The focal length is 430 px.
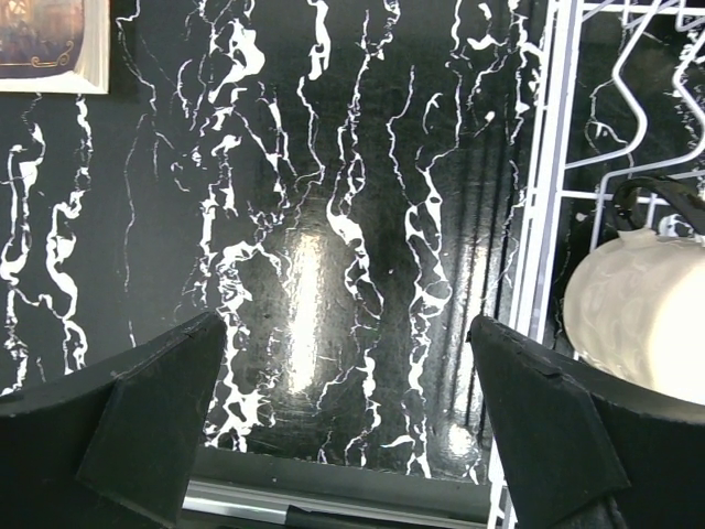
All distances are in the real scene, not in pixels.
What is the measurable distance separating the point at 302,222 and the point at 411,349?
0.388 ft

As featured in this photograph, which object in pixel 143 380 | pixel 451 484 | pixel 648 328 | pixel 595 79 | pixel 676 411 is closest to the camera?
pixel 676 411

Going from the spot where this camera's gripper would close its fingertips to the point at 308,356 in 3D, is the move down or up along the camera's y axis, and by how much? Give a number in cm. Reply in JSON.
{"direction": "down", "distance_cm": 4.4}

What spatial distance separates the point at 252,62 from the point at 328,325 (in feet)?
0.63

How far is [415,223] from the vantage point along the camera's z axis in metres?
0.29

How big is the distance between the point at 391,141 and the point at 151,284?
204 millimetres

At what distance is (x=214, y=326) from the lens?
13.8 centimetres

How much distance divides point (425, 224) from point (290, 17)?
0.557ft

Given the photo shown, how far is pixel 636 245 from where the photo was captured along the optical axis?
0.23 meters

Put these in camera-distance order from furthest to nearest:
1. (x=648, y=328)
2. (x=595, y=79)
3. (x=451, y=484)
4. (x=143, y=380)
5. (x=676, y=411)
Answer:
(x=451, y=484) → (x=595, y=79) → (x=648, y=328) → (x=143, y=380) → (x=676, y=411)

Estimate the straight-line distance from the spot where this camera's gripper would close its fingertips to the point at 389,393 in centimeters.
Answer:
17.5

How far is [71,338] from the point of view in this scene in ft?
1.08

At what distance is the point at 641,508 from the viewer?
0.07 metres

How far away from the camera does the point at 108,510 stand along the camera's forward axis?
0.261ft

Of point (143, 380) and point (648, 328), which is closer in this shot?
point (143, 380)

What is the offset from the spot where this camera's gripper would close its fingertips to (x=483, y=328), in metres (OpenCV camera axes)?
(0.044, 0.000, -0.011)

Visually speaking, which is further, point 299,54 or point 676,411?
point 299,54

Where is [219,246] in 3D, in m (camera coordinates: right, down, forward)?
(-0.097, -0.016, 0.310)

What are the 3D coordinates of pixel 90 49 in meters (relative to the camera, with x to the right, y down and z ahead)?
(-0.179, -0.149, 0.288)

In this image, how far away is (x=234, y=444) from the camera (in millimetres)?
322

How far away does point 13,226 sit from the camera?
1.069ft

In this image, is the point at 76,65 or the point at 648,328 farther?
the point at 76,65

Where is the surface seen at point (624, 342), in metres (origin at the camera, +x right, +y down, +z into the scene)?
(0.125, 0.034, 0.197)

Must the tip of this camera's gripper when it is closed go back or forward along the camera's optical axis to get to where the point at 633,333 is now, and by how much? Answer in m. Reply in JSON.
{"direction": "forward", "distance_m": 0.040}

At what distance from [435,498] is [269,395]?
14.4 centimetres

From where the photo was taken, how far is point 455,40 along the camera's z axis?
0.28 metres

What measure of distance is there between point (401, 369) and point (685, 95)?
257 mm
